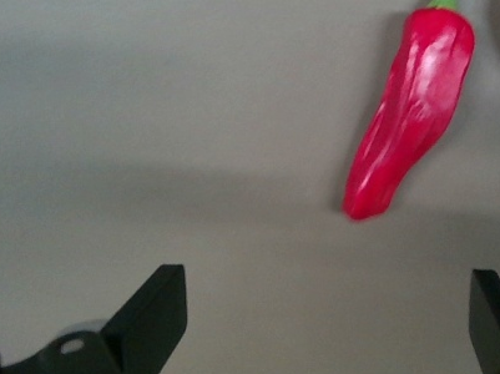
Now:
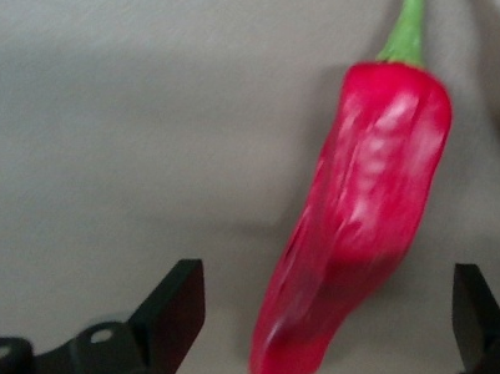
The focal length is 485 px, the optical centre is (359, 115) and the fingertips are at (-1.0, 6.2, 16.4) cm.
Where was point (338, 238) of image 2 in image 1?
[409, 114]
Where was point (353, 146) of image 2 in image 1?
[418, 59]
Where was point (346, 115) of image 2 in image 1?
[412, 40]
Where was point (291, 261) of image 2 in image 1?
[373, 136]
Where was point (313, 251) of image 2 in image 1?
[391, 126]
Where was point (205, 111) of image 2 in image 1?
[310, 43]
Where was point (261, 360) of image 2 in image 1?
[357, 195]
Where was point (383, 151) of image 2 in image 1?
[435, 63]
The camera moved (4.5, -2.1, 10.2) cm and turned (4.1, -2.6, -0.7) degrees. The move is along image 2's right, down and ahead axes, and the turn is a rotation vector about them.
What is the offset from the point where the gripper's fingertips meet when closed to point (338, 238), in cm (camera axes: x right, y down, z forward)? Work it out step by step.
Match in image 1: (409, 114)
Lens distortion: small
With the camera's turn undone = (409, 114) rotated by (-4.1, 2.6, 0.7) degrees = (431, 150)
Shift in x = 431 - 338 = 93 px
Pixels from centre = 431 - 359 = 72 px
Depth = (focal length × move right - pixels from centre × move ahead) / shift = (485 × 4.5 - 72 × 10.2) / 93 = (2182.5 - 734.4) / 93 = 1448.1 / 93 = 15.6 cm
Right of the camera = (x - centre x) × depth / focal length = (338 - 359) × 15.6 / 485 = -0.7 cm
Down from the camera = (y - centre y) × depth / focal length = (238 - 115) × 15.6 / 485 = 4.0 cm
Offset = (right, down, depth) - fingertips = (-0.7, 4.0, 15.6) - (-1.0, 6.2, 16.4) = (0.3, -2.2, -0.8) cm
Between the fingers? no
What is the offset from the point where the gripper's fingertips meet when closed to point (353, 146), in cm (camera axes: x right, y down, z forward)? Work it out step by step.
Match in image 1: (418, 59)
Lens distortion: small
With the camera's turn undone = (418, 59) rotated by (-4.1, 2.6, 0.7) degrees = (441, 95)
Shift in x = 441 - 353 = 88 px
Pixels from centre = 441 - 359 = 82 px
Depth = (focal length × move right - pixels from centre × move ahead) / shift = (485 × 4.5 - 82 × 10.2) / 88 = (2182.5 - 836.4) / 88 = 1346.1 / 88 = 15.3 cm
Right of the camera = (x - centre x) × depth / focal length = (353 - 359) × 15.3 / 485 = -0.2 cm
Down from the camera = (y - centre y) × depth / focal length = (146 - 115) × 15.3 / 485 = 1.0 cm
Offset = (right, down, depth) - fingertips = (-0.2, 1.0, 15.3) - (-1.0, 6.2, 16.4) = (0.8, -5.2, -1.1) cm
Between the fingers? no
